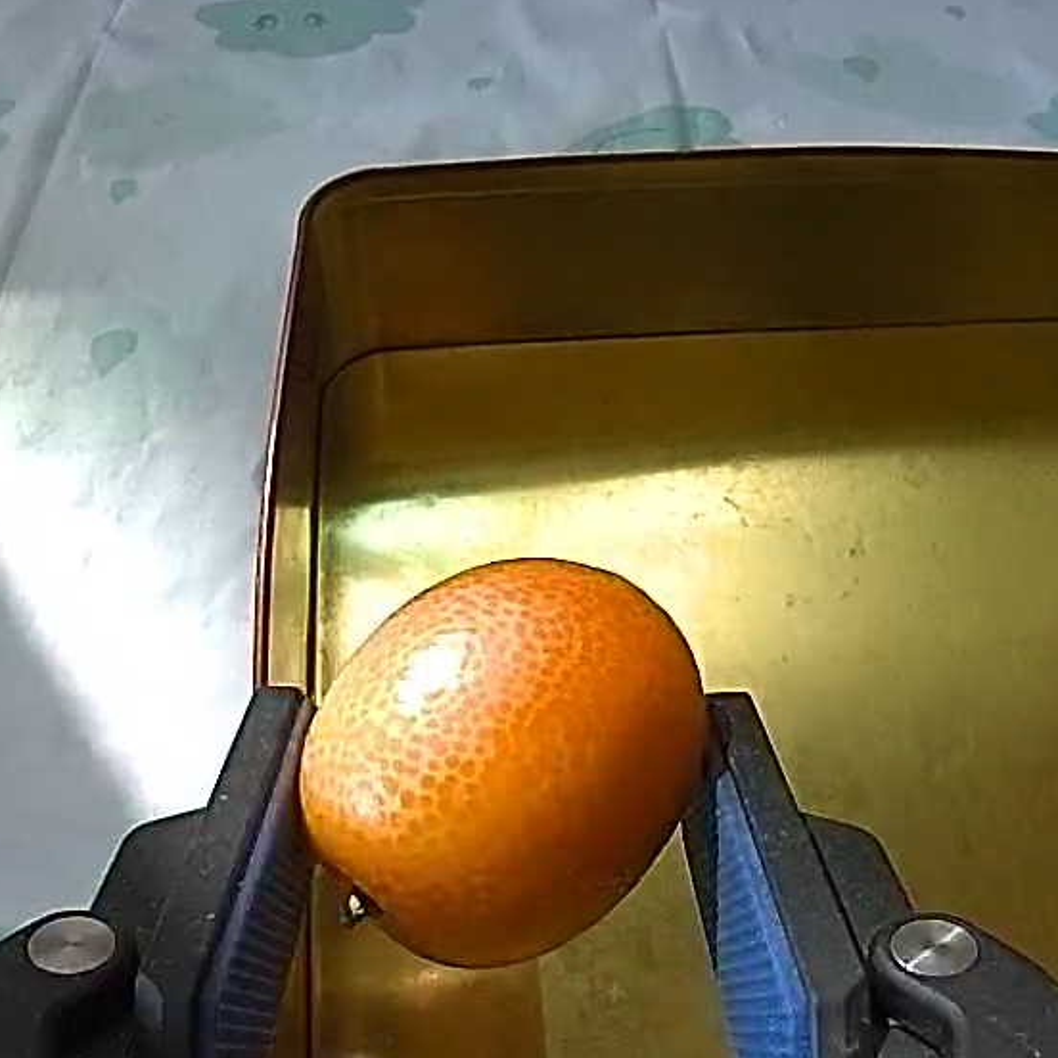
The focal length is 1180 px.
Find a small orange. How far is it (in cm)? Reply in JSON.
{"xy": [506, 756], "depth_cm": 9.6}
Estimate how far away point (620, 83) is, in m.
0.313
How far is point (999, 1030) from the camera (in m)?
0.067
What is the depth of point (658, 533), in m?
0.218
